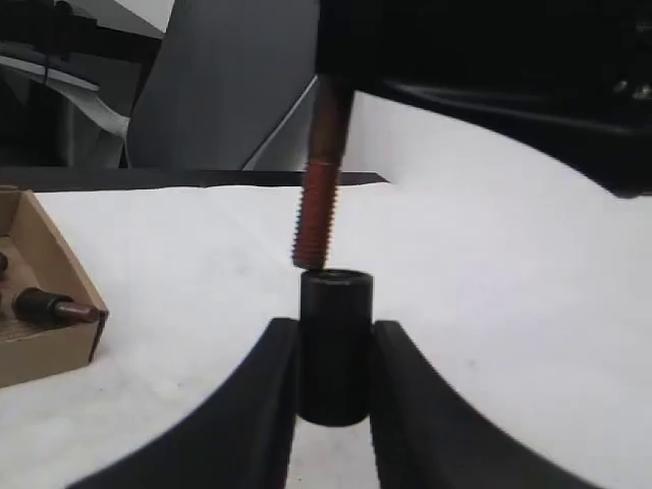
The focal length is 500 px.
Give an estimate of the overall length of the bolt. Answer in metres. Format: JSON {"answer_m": 0.042}
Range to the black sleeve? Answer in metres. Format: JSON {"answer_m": 0.107}
